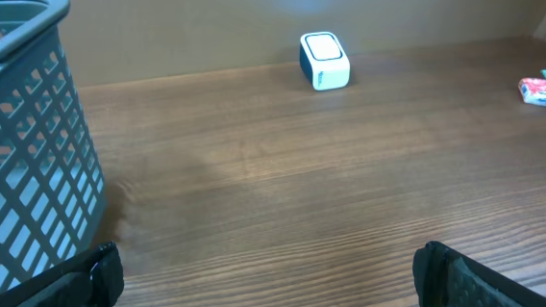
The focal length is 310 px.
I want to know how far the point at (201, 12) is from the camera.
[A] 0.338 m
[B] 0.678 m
B
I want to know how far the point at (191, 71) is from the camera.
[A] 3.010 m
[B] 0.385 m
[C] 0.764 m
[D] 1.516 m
C
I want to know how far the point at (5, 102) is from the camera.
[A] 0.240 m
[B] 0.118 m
A
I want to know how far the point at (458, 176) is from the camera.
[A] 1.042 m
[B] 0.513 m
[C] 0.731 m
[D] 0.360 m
B
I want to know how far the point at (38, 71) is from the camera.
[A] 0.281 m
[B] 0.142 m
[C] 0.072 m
A
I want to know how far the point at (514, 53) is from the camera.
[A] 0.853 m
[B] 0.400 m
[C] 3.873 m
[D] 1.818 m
A
